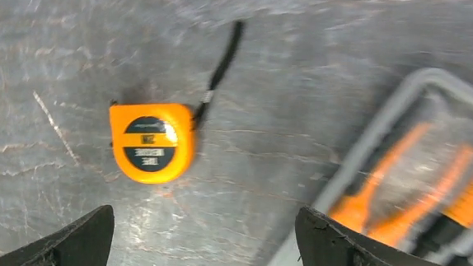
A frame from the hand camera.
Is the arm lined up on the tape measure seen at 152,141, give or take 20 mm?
No
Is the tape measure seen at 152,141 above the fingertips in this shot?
Yes
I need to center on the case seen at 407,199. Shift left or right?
Right
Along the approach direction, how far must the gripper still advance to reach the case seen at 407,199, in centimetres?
3.4 cm
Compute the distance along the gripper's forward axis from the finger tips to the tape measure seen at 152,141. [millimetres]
84 mm
